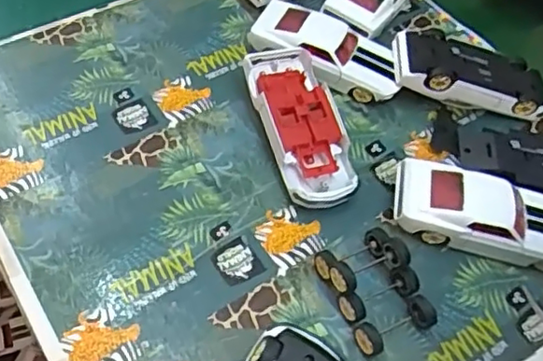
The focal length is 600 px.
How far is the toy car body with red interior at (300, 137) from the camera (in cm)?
45.3
